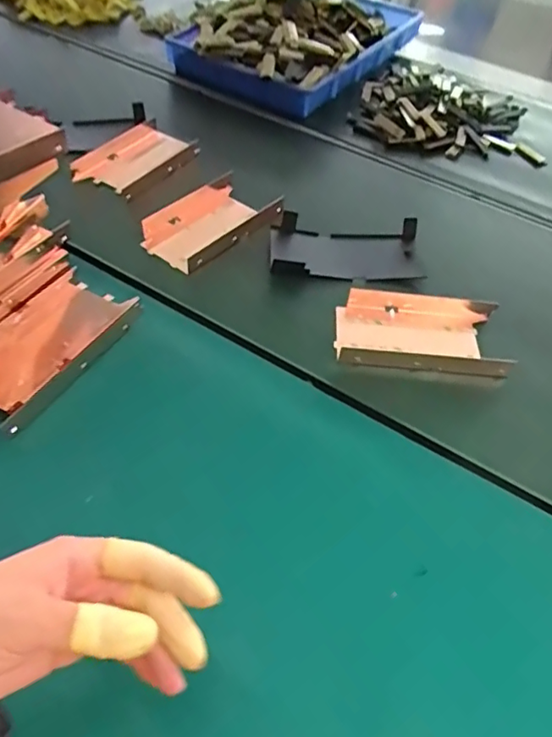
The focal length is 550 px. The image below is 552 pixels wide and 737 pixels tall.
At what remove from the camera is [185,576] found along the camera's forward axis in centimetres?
27.0

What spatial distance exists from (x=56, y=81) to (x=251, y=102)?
34.0 centimetres

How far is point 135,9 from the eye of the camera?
0.982 metres

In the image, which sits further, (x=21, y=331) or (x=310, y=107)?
(x=310, y=107)

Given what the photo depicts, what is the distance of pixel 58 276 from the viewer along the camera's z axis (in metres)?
0.542

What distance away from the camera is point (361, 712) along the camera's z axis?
0.376 metres

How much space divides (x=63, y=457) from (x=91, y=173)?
0.369 metres

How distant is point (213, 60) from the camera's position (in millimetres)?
808

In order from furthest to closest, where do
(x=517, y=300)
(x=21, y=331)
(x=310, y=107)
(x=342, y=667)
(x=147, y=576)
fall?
(x=310, y=107) > (x=517, y=300) > (x=21, y=331) > (x=342, y=667) > (x=147, y=576)

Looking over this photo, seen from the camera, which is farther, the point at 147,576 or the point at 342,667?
the point at 342,667

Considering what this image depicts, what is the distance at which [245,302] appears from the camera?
700 millimetres

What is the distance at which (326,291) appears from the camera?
2.015 feet

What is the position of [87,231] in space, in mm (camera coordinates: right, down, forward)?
(-244, -177, 709)

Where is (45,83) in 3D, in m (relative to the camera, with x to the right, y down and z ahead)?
(-0.369, -0.455, 0.874)

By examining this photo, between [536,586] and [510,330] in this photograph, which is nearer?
[536,586]

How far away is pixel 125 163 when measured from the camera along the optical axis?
73.9 cm

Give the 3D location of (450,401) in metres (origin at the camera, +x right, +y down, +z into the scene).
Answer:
(0.174, 0.032, 0.544)

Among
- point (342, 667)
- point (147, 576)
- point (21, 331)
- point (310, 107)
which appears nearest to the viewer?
point (147, 576)

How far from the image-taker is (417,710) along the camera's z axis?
1.222 feet

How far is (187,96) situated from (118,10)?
25.8 cm

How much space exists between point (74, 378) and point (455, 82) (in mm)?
739

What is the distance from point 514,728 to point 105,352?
1.420ft
